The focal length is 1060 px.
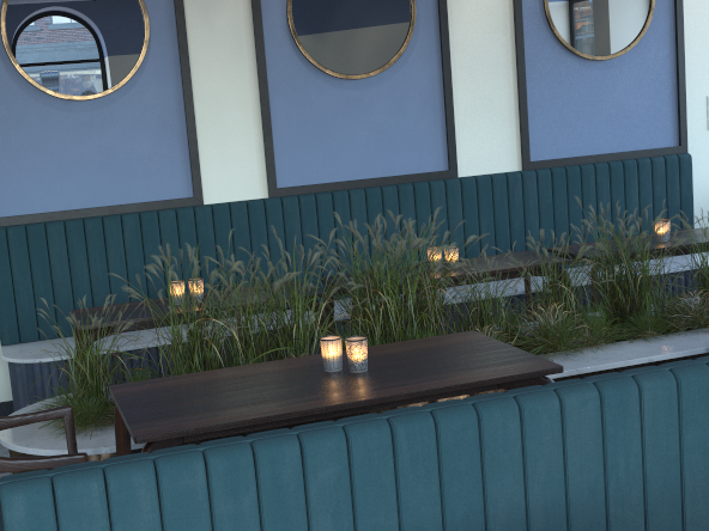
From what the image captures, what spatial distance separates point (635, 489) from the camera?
270 cm

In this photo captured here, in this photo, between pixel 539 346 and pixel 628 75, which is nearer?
pixel 539 346

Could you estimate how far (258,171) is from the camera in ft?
21.8

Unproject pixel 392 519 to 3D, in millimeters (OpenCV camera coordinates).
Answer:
(87, 594, 2484)

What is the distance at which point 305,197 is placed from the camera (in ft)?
22.0

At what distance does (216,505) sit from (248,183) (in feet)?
14.6

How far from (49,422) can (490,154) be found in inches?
150

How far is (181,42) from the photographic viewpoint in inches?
251

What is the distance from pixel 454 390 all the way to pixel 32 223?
3.59 m

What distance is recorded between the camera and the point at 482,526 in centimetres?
256

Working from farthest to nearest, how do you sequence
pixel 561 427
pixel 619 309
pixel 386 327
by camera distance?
pixel 619 309 > pixel 386 327 > pixel 561 427

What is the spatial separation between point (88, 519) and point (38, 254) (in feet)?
13.7

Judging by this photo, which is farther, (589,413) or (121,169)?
(121,169)

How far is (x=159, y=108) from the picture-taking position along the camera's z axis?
6396mm

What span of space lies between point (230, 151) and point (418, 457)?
435 cm

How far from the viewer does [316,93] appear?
22.0ft

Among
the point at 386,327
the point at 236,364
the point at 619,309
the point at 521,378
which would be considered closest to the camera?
the point at 521,378

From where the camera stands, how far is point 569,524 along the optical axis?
2.65m

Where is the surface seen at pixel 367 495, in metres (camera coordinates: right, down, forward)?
(0.03, 0.53, 2.45)

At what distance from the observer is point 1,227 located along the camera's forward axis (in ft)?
20.1

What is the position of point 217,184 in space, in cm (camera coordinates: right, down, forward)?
(-85, -50, 657)

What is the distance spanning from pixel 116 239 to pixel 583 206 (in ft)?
10.4

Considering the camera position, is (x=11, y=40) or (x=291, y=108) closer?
(x=11, y=40)
